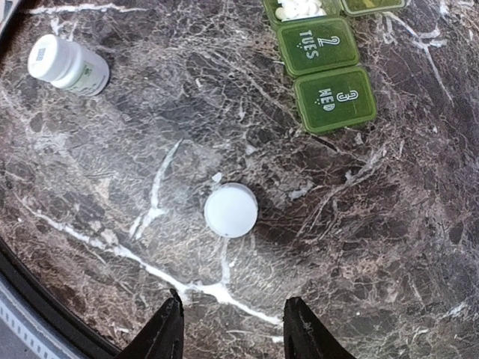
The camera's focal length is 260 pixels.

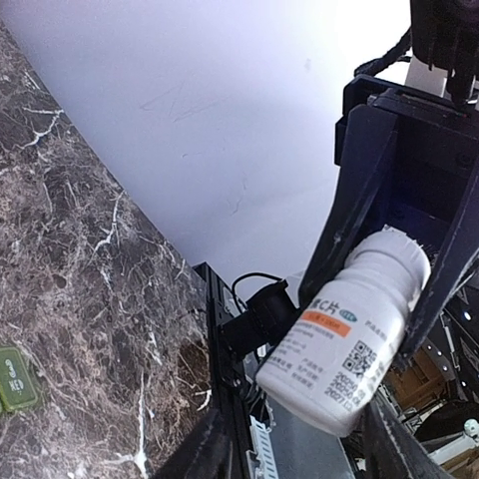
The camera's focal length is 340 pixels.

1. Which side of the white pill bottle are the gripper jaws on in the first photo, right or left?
Right
